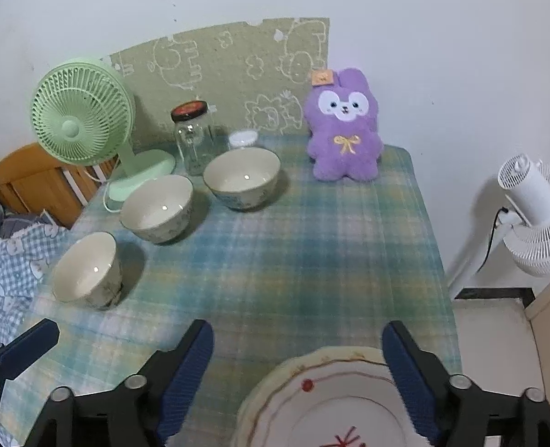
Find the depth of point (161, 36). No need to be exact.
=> About 0.48 m
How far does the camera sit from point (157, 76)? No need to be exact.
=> About 0.55 m
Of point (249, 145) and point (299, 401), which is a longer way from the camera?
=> Point (249, 145)
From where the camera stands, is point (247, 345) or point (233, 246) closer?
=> Point (247, 345)
